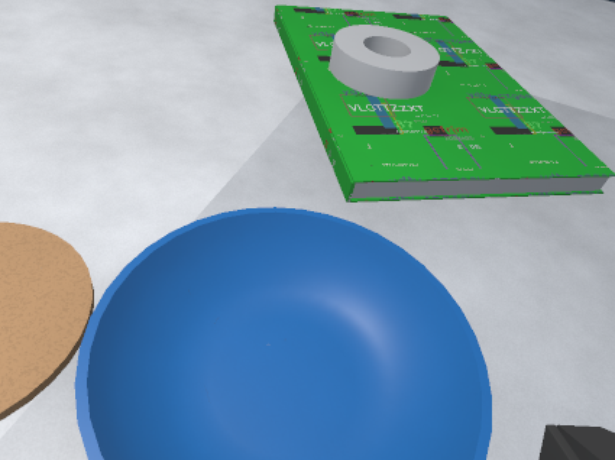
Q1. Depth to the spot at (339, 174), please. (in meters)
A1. 0.249 m from the camera.

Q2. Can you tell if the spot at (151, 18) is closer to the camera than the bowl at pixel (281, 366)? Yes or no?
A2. No

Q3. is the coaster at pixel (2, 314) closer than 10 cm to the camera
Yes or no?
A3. No

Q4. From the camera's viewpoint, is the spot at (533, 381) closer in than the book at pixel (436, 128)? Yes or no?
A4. Yes

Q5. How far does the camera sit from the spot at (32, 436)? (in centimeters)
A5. Maybe 14.1 cm.

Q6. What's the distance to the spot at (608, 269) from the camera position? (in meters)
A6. Around 0.234 m.

